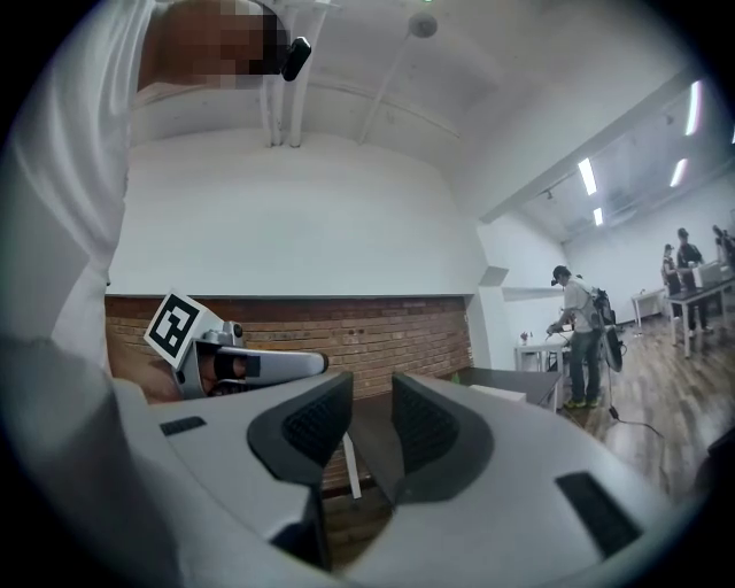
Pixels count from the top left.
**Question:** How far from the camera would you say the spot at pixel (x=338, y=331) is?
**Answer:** 1093 mm

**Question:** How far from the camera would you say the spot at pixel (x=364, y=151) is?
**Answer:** 1477 mm

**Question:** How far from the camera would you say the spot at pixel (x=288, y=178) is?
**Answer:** 1096 mm

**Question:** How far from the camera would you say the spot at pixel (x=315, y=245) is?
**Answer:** 1037 mm

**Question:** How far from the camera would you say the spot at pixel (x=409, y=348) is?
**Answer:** 1238 mm

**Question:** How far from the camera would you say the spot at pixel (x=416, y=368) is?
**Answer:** 1212 mm

